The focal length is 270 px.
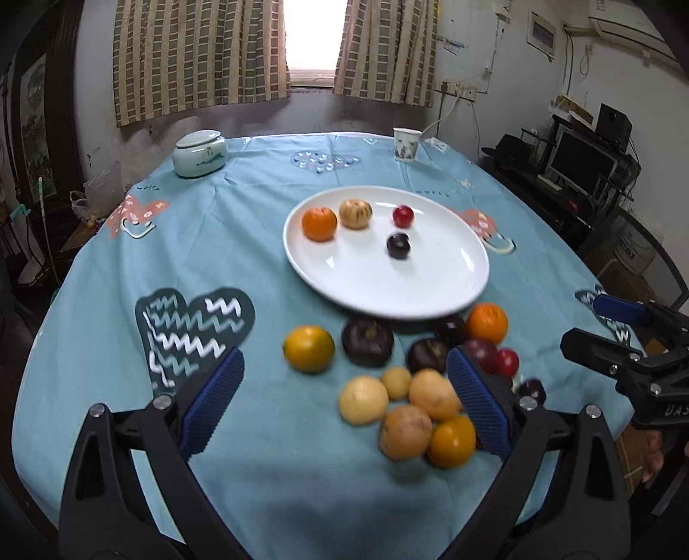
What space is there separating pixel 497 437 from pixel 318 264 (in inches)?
10.35

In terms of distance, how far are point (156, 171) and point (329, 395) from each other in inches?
26.01

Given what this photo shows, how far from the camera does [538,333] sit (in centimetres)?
25.2

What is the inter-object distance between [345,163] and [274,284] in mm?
404

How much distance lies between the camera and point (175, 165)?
475 mm

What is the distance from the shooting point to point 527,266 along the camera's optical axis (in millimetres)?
344

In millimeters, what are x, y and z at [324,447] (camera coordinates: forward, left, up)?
(165, 14, -129)

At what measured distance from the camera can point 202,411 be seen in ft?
0.228

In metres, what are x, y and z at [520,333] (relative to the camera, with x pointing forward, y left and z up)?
(0.254, -0.206, -0.070)

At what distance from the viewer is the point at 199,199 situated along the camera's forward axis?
0.416 m

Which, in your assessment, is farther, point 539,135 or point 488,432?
point 539,135

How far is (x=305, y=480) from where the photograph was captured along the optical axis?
5.61 inches

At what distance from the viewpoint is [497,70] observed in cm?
94.8

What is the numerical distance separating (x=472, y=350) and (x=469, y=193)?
1.359 feet

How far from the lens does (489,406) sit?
71 mm

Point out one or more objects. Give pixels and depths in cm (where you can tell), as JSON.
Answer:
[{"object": "monitor", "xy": [581, 162]}, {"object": "pale lidded jar", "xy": [200, 153], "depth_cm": 46.4}, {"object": "paper cup", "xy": [406, 144], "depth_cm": 59.4}, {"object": "dark plum", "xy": [397, 246], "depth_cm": 31.7}, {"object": "small red fruit", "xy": [403, 216], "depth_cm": 36.5}, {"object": "striped yellow fruit", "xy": [355, 213], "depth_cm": 34.3}]

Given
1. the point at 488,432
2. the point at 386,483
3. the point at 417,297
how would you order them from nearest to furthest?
1. the point at 488,432
2. the point at 386,483
3. the point at 417,297

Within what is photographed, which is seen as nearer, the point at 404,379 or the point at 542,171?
the point at 404,379
